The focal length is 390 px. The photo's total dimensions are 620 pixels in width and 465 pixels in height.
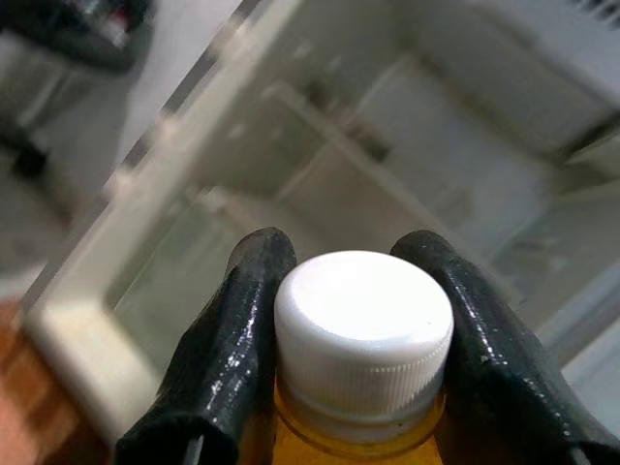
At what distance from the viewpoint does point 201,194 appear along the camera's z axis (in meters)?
0.514

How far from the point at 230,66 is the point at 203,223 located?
19.9 cm

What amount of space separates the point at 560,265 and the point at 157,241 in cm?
49.0

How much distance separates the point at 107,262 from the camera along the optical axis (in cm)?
50.3

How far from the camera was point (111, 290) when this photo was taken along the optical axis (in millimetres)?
538

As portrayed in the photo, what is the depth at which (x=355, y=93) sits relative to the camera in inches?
25.01

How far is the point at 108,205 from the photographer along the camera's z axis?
45.1cm

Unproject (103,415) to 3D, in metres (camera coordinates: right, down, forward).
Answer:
(-0.243, 0.220, 0.462)

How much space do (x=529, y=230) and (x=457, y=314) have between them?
61.6 cm

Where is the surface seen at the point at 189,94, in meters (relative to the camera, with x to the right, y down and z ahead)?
(-0.128, -0.141, 0.416)

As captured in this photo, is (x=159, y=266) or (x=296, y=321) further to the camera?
(x=159, y=266)

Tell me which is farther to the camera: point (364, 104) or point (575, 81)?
point (364, 104)

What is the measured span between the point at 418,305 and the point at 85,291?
0.547 metres

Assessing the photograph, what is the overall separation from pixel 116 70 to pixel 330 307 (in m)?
1.023

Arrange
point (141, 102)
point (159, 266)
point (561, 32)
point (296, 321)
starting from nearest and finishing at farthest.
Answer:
point (296, 321), point (561, 32), point (159, 266), point (141, 102)

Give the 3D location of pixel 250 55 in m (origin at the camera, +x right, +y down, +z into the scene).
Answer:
(-0.063, -0.180, 0.412)

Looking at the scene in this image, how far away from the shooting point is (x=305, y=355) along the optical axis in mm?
58

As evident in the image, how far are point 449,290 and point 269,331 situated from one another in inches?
1.28

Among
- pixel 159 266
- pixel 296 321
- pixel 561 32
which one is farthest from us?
pixel 159 266

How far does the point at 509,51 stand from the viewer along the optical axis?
481mm

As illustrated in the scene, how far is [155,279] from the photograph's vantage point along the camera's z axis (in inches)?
21.10

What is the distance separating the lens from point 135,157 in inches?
17.01

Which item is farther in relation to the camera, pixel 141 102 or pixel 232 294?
pixel 141 102
